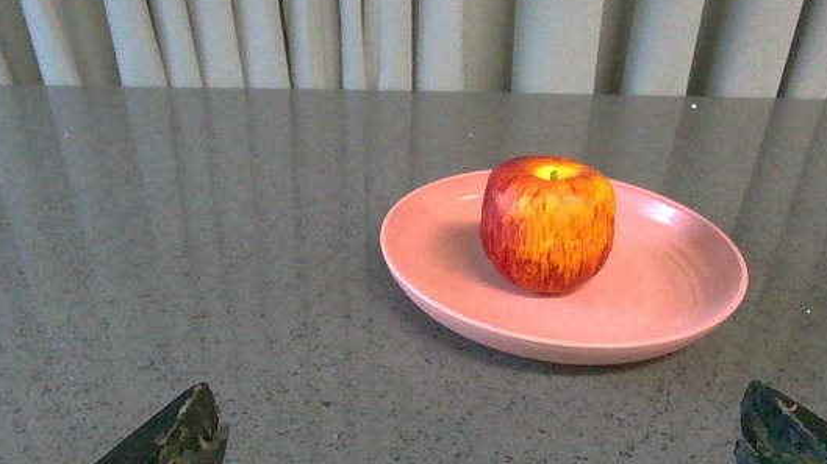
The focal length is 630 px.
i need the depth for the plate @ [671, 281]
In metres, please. Estimated at 0.345 metres.
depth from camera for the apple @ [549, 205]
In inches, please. About 11.8 inches from the camera.
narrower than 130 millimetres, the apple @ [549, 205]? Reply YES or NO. YES
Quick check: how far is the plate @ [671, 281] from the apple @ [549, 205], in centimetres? They're about 9.8 centimetres apart.
